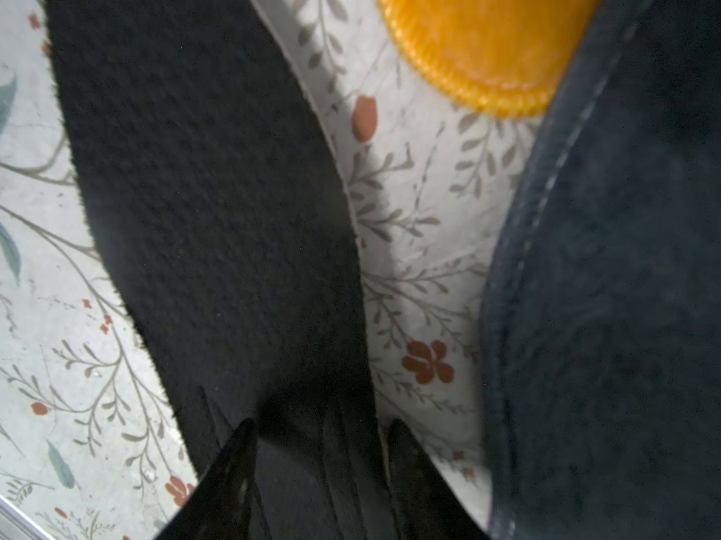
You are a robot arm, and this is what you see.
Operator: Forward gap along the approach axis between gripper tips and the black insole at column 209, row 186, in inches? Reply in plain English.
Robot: Approx. 0.6 in.
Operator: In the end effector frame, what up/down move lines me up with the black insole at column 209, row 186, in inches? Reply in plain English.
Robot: Nudge it 2.7 in up.
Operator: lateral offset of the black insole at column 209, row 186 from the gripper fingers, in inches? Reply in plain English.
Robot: About 1.2 in left.
